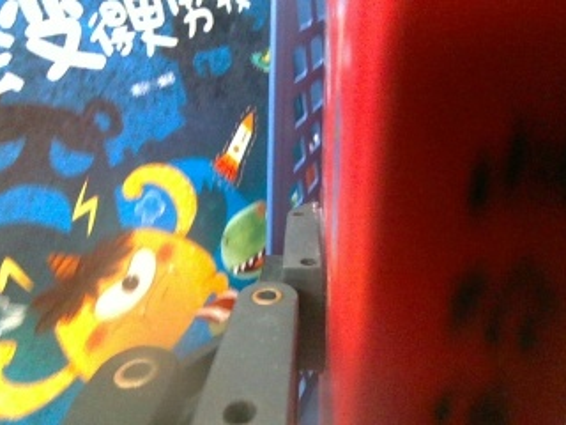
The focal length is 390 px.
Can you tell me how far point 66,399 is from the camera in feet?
0.561

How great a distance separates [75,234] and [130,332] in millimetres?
56

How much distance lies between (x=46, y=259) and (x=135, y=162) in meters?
0.054

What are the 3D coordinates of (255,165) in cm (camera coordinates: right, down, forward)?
(-1.6, -2.8, 23.2)

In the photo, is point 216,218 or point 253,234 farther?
point 253,234

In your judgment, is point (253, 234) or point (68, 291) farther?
point (253, 234)

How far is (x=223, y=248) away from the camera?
0.224 metres

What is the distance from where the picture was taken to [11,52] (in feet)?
0.460

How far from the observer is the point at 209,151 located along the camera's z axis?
0.207 m

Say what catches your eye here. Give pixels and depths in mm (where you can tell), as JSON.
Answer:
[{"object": "blue book", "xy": [92, 177], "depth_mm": 166}, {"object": "red book", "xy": [480, 220]}]

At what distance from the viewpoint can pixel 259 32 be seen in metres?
0.220

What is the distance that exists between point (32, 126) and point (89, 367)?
106mm

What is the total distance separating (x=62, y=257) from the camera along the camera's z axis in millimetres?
162

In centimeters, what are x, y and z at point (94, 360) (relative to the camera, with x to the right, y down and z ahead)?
(-8.5, 6.7, 17.8)

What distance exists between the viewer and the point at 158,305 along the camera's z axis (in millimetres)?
198

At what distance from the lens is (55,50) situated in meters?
0.149

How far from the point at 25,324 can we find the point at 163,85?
116 mm

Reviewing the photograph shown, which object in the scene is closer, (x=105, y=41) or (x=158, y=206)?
(x=105, y=41)
